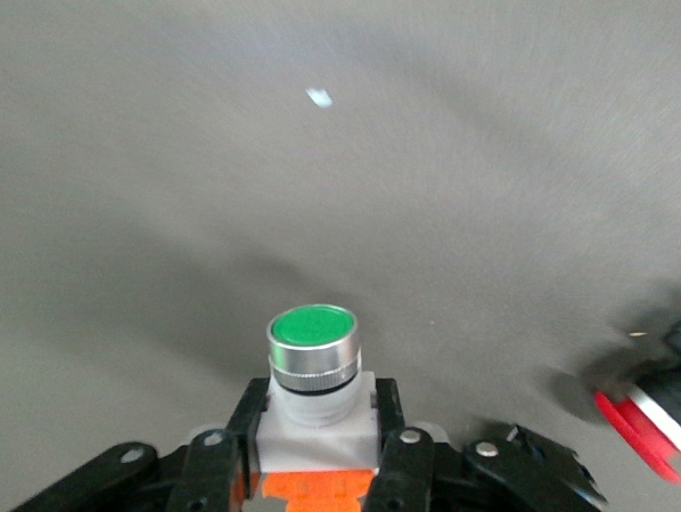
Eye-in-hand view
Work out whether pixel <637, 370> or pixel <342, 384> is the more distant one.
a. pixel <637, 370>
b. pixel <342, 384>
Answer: a.
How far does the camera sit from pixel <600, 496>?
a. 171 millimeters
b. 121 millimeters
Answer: a.
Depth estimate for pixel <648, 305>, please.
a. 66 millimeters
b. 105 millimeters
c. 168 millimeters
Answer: c.
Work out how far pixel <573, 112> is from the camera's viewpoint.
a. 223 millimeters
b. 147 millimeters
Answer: b.
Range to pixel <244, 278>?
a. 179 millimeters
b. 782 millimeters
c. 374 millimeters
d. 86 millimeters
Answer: a.
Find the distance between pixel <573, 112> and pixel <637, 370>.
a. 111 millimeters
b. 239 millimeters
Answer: a.
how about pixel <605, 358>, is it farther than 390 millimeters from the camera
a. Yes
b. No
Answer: b.
